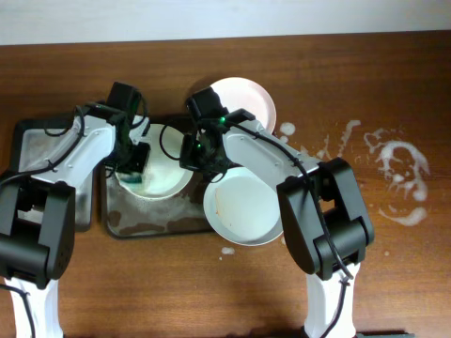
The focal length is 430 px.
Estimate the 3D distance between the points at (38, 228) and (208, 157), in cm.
38.0
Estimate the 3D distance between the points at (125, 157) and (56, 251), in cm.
33.1
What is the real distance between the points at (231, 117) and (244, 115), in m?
0.022
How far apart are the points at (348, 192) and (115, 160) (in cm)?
43.4
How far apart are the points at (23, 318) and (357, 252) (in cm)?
45.7
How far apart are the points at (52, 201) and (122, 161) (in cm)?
33.1
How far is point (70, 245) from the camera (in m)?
0.557
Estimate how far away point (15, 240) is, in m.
0.523
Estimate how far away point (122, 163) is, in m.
0.836
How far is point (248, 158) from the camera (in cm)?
64.2
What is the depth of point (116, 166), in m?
0.855
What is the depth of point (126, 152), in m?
0.804
